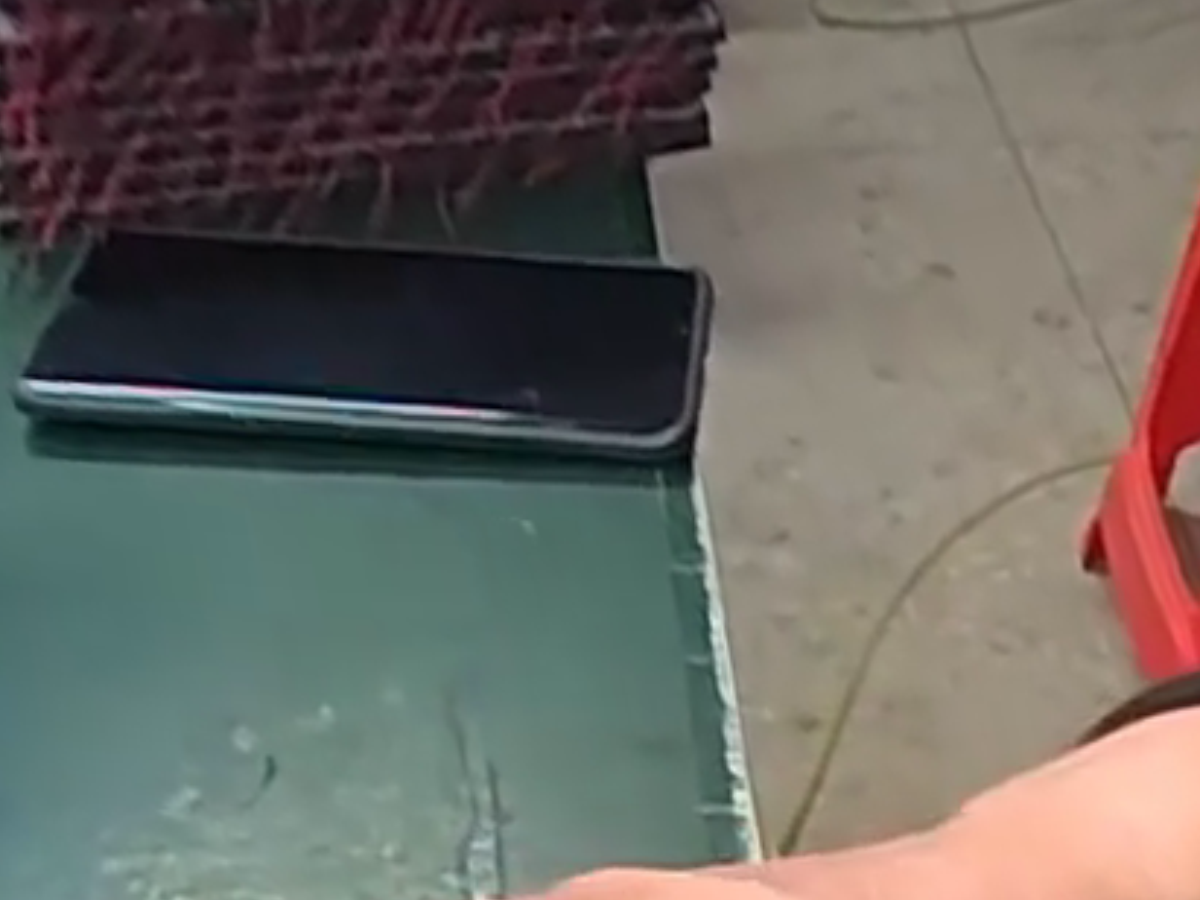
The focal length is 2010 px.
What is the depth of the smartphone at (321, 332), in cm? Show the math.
Edge pixels: (47, 323), (703, 367)
Real size across the view ≈ 16.7 cm
Apparent size = √((703 − 47)² + (367 − 323)²) = 657 px
Distance from the camera = focal length × real size ÷ apparent size = 2010 × 16.7 ÷ 657 = 51.1 cm
